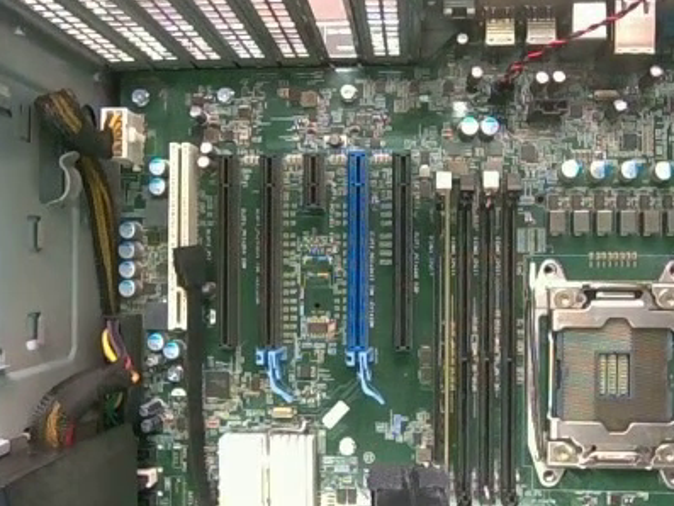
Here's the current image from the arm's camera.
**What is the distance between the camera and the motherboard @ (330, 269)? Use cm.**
31.4 centimeters

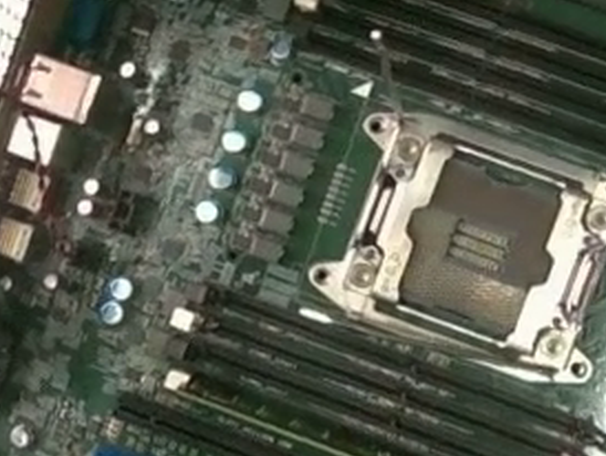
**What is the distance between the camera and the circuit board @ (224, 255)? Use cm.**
31.1 centimeters

